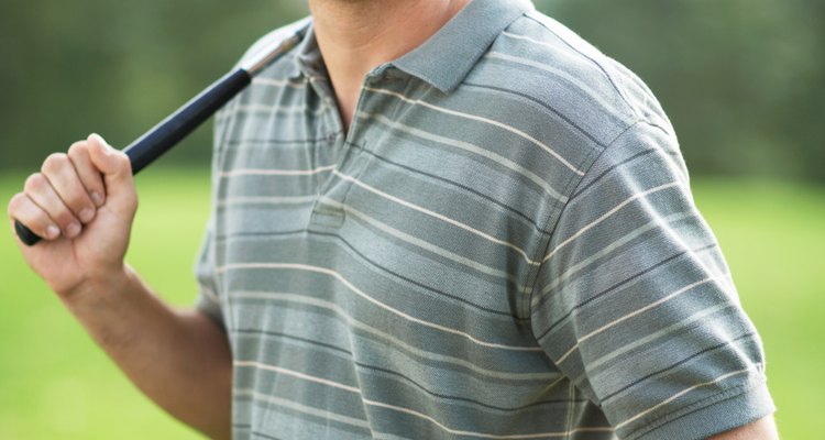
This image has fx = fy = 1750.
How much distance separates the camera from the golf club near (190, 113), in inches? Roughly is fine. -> 73 in.
